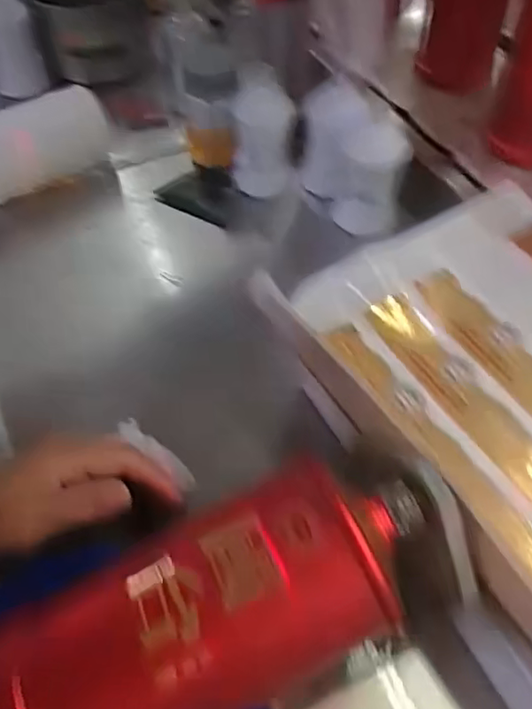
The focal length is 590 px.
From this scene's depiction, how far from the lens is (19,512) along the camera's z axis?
1.084 ft

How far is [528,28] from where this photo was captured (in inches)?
19.14

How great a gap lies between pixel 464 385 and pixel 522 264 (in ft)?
0.369

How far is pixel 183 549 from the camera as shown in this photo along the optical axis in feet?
0.851

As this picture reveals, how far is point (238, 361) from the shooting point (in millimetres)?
597

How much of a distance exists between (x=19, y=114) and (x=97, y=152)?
8.6cm

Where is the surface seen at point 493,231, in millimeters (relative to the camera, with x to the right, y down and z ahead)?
(177, -96, 452)

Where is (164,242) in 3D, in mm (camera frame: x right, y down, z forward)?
(-99, -109, 573)

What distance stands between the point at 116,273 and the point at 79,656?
38.4 centimetres

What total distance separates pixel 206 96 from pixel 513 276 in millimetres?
317

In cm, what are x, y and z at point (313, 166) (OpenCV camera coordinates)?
(4.6, -17.9, 55.7)

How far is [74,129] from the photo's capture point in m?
0.636

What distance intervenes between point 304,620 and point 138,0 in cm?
65.6

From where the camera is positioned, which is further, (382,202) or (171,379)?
(171,379)

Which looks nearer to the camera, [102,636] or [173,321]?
[102,636]

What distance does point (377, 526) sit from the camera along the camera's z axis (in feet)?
0.921

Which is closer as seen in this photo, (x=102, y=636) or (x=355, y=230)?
(x=102, y=636)

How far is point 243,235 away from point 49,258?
185 millimetres

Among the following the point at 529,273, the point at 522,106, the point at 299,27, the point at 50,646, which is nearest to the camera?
the point at 50,646

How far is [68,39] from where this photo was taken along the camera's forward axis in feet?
2.094

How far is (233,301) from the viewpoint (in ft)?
1.874

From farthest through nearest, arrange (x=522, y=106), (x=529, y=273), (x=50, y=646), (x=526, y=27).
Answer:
1. (x=522, y=106)
2. (x=526, y=27)
3. (x=529, y=273)
4. (x=50, y=646)

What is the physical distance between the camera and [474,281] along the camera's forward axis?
443mm
